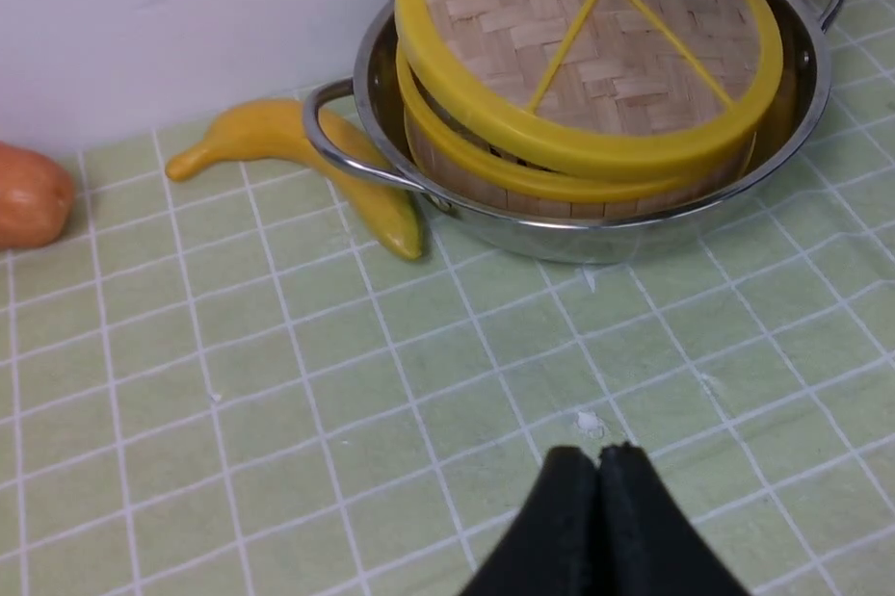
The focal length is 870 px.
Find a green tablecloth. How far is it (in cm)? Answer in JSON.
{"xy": [871, 373], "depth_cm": 45.7}
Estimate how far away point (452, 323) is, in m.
0.482
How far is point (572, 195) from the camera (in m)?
0.445
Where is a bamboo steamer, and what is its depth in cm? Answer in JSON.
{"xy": [496, 184], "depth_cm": 45.3}
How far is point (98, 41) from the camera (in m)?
0.534
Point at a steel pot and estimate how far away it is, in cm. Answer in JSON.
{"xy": [804, 101], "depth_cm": 49.0}
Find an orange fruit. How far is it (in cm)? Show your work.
Position in the image: (10, 195)
Opposite edges: (16, 146), (16, 248)
Size in the image = 248 - 146 = 102 px
True size ≈ 5.9 cm
Depth = focal length * true size / size in the image = 870 * 5.9 / 102 = 50.3 cm
